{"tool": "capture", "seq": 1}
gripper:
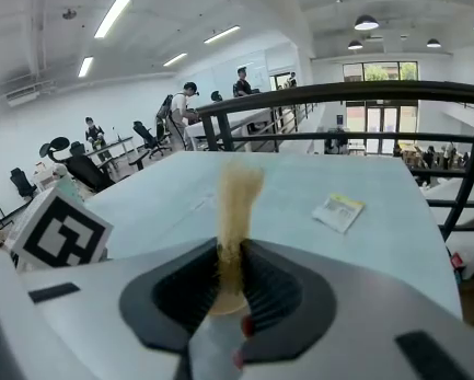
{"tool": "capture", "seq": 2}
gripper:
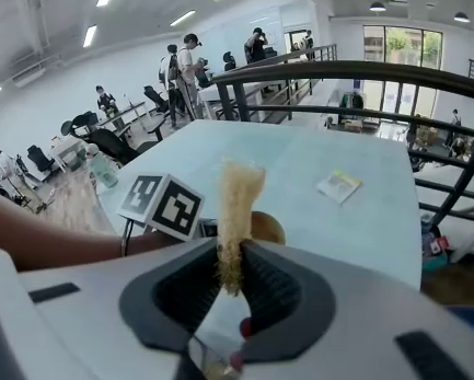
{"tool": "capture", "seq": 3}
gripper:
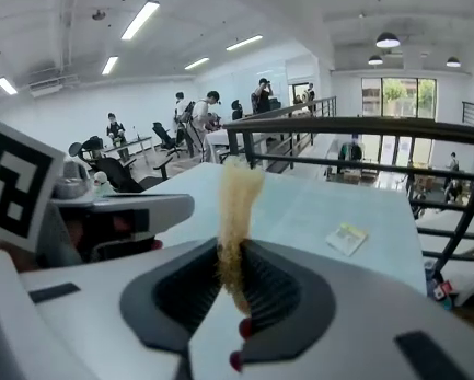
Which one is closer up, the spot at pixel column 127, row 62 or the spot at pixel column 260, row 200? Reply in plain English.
The spot at pixel column 260, row 200 is in front.
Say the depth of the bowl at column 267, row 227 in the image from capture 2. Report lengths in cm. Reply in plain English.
I'd estimate 32.7 cm.
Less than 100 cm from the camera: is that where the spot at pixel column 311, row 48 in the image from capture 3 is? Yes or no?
No.
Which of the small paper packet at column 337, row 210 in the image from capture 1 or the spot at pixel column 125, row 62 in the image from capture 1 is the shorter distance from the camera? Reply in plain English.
The small paper packet at column 337, row 210 in the image from capture 1 is nearer the lens.
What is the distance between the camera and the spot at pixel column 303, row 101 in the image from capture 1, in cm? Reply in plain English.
About 65.3 cm from the camera.
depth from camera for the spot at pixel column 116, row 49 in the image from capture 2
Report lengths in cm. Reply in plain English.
It's roughly 307.5 cm from the lens.
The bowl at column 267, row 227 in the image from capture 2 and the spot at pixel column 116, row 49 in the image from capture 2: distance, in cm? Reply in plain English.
I get 612.4 cm.
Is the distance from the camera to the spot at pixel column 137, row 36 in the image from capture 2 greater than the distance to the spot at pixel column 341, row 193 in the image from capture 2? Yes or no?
Yes.
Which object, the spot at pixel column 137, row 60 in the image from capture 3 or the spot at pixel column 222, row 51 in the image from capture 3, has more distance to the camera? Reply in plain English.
the spot at pixel column 222, row 51 in the image from capture 3
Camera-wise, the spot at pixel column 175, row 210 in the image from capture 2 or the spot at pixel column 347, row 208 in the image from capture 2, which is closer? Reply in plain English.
The spot at pixel column 175, row 210 in the image from capture 2 is in front.
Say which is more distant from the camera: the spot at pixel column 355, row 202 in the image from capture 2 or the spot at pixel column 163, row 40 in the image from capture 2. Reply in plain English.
The spot at pixel column 163, row 40 in the image from capture 2, it's more distant.
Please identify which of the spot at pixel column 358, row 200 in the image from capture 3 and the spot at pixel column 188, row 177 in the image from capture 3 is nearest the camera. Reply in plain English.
The spot at pixel column 358, row 200 in the image from capture 3 is nearer the lens.
